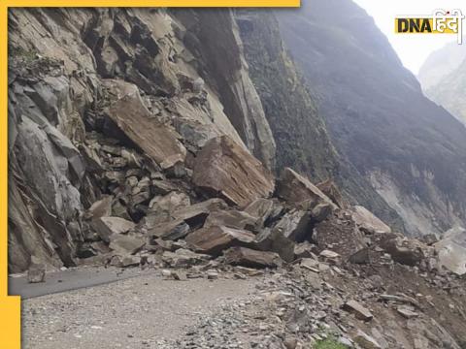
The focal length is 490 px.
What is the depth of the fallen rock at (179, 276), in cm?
1058.6
